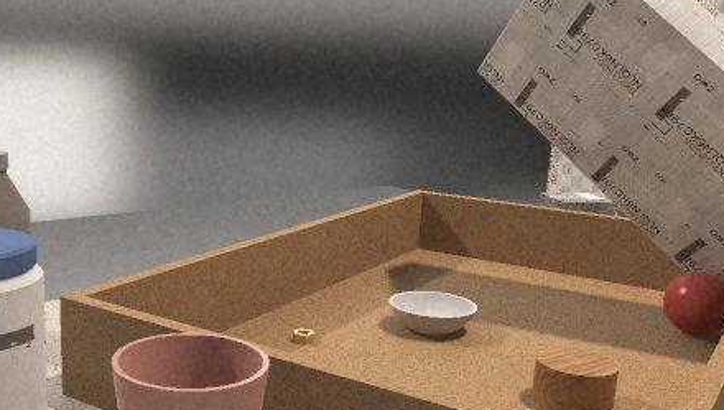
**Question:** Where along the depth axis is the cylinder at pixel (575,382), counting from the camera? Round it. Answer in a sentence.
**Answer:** That's 62 centimeters.

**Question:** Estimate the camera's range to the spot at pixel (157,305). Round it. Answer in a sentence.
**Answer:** The spot at pixel (157,305) sits about 65 centimeters away.

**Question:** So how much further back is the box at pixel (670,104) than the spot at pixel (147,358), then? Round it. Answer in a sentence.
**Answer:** The box at pixel (670,104) is farther by 32 centimeters.

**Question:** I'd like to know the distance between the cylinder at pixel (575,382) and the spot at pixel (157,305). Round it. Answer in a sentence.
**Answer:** It comes to 31 centimeters.

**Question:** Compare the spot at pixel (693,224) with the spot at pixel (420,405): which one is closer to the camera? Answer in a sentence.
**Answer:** The spot at pixel (420,405) is nearer.

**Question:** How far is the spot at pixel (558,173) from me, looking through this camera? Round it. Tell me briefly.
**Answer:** Around 131 centimeters.

